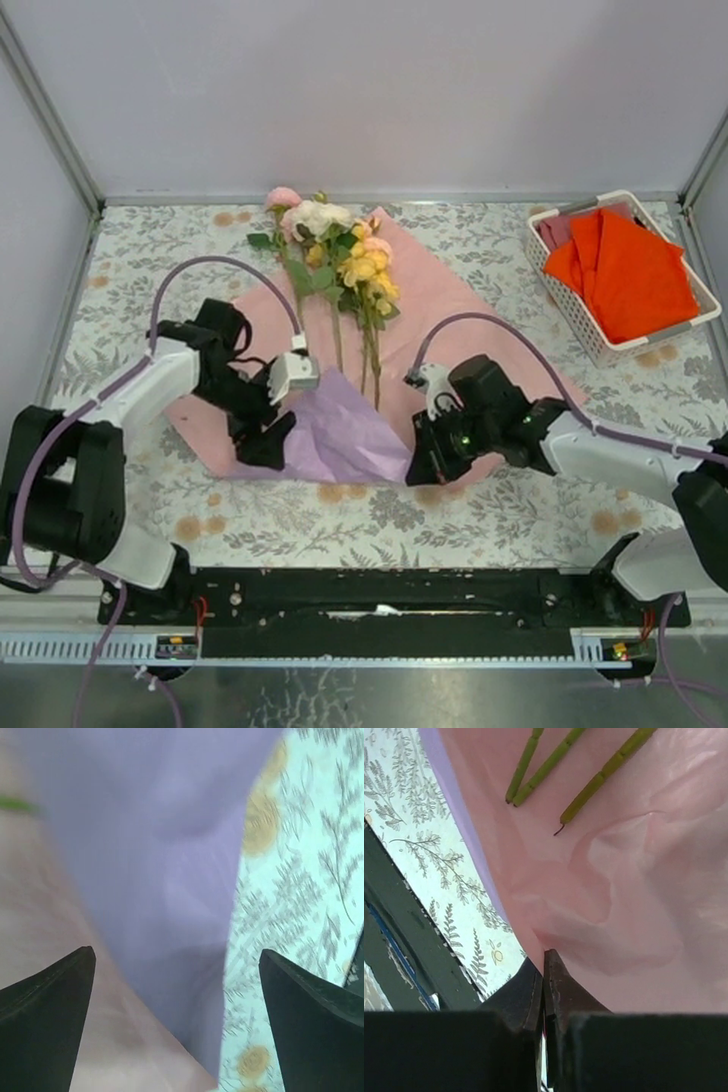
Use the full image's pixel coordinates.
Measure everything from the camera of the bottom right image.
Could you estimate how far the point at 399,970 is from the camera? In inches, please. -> 11.8
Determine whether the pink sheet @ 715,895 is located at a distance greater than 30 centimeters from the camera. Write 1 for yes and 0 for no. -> 0
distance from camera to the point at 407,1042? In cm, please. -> 3.1
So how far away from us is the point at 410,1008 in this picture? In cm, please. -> 30.6
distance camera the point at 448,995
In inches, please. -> 10.8
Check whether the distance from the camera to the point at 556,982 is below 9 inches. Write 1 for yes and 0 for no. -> 1
